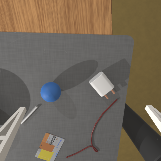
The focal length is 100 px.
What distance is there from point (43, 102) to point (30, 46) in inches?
5.11

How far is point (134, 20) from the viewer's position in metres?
1.046

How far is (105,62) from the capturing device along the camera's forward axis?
0.236 metres

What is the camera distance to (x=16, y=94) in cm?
24.1

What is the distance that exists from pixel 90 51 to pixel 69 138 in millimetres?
231

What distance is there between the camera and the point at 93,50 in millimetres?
228

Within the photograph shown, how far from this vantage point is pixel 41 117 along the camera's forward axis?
259 mm

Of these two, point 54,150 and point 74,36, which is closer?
point 74,36

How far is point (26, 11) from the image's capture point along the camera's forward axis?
0.202m

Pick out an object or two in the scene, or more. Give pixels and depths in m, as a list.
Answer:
- card [49, 147]: 0.282 m
- plug [102, 84]: 0.224 m
- ball [50, 92]: 0.202 m

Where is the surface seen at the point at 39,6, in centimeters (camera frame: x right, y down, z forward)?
(-8.1, -14.3, 20.1)

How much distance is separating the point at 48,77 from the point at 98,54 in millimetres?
122

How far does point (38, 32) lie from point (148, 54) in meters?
1.238

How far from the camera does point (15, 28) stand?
20.8 centimetres

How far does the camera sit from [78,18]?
0.211m

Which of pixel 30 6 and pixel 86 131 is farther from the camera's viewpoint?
pixel 86 131

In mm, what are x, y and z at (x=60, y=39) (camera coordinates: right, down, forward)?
(-42, -87, 218)
